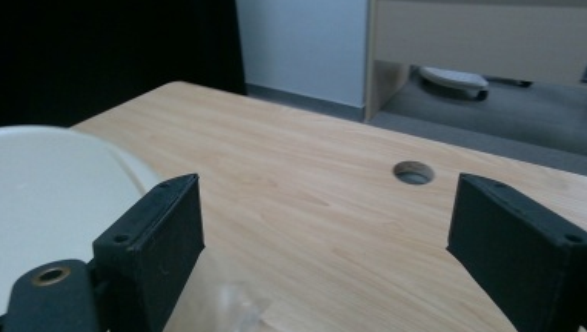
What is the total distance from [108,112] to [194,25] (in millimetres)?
1107

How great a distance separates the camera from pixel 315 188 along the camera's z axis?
39.7 cm

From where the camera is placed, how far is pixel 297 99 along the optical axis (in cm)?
186.0

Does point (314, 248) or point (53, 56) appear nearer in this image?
point (314, 248)

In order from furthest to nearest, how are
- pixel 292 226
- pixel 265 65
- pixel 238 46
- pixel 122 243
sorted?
pixel 265 65
pixel 238 46
pixel 292 226
pixel 122 243

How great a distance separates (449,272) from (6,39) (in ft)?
4.748

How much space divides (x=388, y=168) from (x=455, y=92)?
1670mm

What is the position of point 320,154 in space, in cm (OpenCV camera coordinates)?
(3.7, -1.6, 45.4)

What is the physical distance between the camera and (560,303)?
63 millimetres

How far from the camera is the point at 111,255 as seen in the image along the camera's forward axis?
6.3 cm

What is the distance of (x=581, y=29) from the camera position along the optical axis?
104.8 cm

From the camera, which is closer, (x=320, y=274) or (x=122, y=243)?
(x=122, y=243)

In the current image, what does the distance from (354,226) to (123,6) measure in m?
1.474

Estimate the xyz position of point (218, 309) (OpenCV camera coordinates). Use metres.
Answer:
(-0.057, 0.110, 0.253)

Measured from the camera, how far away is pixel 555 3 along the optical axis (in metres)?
1.053

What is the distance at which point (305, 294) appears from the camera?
0.284m

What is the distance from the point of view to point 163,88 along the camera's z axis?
2.298 feet

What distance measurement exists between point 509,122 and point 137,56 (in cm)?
172.7

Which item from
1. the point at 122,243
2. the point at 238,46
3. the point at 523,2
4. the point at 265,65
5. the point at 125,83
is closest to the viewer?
the point at 122,243

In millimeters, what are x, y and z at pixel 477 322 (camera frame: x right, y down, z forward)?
(141, 120, 251)

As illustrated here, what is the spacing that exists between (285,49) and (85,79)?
91.9 cm

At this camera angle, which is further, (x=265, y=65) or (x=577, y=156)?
(x=265, y=65)

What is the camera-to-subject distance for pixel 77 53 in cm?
129.1
